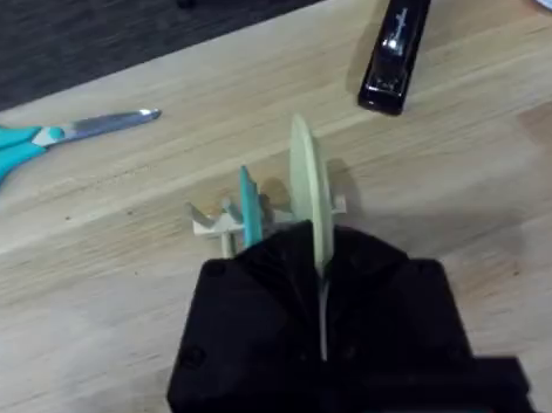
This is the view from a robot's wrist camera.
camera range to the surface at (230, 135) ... 0.39m
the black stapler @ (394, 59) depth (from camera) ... 0.33m
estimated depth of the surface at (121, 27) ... 1.46m
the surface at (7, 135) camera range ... 0.40m
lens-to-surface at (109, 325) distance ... 0.36m
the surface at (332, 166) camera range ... 0.37m
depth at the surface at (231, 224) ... 0.36m
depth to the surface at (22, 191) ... 0.40m
